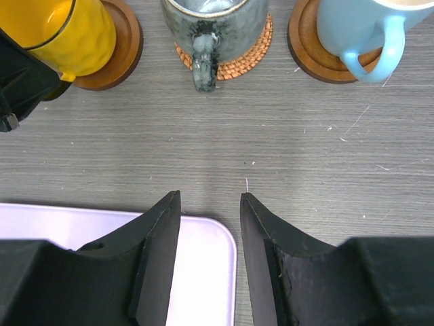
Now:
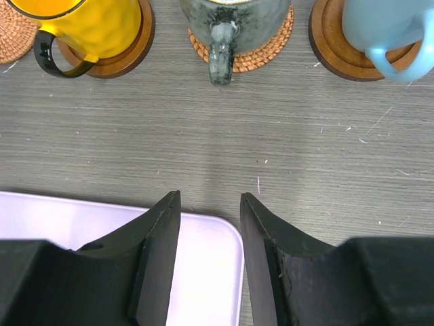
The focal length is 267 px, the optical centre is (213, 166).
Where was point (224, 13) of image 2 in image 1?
[205, 25]
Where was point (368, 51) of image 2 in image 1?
[342, 55]
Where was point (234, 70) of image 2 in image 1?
[219, 78]
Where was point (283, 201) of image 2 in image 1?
[271, 200]
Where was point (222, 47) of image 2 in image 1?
[204, 56]
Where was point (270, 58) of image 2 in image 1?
[252, 65]
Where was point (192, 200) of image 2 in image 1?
[184, 203]
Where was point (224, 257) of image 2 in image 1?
[217, 257]
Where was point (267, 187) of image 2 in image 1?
[255, 188]
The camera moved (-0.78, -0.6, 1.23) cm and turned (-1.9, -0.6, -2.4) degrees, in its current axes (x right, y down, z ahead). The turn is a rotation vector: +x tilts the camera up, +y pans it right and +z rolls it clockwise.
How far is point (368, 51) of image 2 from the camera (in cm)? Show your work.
Match in image 1: (342, 55)
Lens distortion: small
Corrected for the turn = (342, 55) rotated by (1.9, 0.6, 2.4) degrees = (352, 50)
Shift in x = 352 − 368 = -16 px
Pixels from centre = 352 − 213 = 139 px
Depth = (focal length × move right − pixels from centre × move ahead) ÷ shift = (267 × (-0.78) − 139 × 1.23) ÷ (-16) = (-208.26 − 170.97) ÷ (-16) = -379.23 ÷ (-16) = 23.7 cm
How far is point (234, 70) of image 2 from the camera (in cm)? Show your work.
Match in image 1: (219, 78)
Lens distortion: small
Corrected for the turn = (219, 78) rotated by (1.9, 0.6, 2.4) degrees = (226, 68)
Shift in x = 226 − 234 = -8 px, too small to triangulate
Depth ≈ 27.1 cm
